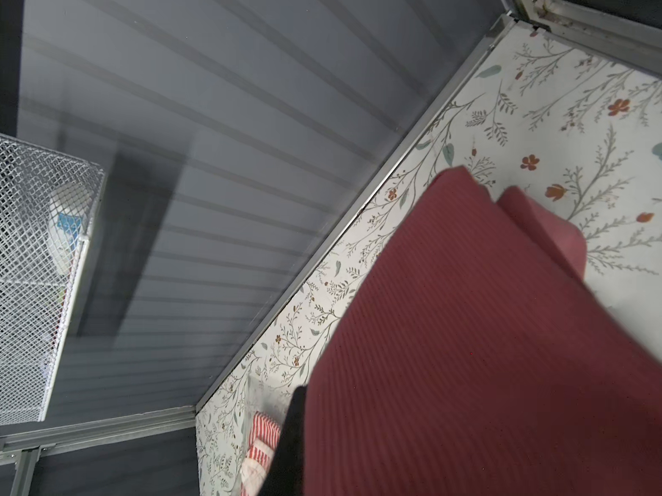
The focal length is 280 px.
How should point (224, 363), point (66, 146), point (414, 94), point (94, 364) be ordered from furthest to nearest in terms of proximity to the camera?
1. point (224, 363)
2. point (94, 364)
3. point (414, 94)
4. point (66, 146)

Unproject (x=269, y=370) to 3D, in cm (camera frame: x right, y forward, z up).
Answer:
(-13.1, 60.5, -24.1)

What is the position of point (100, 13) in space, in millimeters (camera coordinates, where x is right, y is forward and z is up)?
(-201, 236, 191)

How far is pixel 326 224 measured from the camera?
20.68 inches

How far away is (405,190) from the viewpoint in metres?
0.42

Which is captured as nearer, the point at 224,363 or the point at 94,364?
the point at 94,364

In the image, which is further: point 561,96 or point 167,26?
point 561,96

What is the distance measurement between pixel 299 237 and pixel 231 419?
479mm

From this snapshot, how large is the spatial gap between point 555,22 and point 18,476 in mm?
1230

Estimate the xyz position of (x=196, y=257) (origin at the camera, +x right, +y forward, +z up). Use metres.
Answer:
(-0.225, 0.468, -0.015)

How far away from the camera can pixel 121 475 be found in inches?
28.78

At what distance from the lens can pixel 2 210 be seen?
0.27m

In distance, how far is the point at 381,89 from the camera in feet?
1.22

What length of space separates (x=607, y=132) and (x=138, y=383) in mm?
933

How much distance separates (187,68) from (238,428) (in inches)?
26.80

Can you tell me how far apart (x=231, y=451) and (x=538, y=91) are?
838 mm

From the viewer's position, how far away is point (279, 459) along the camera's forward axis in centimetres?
6.7

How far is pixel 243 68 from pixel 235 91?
24 millimetres

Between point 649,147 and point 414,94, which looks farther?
point 414,94

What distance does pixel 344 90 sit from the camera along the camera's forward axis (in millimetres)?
356

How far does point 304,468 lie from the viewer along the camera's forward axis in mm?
66

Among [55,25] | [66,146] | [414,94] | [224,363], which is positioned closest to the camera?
[55,25]

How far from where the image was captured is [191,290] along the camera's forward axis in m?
0.53
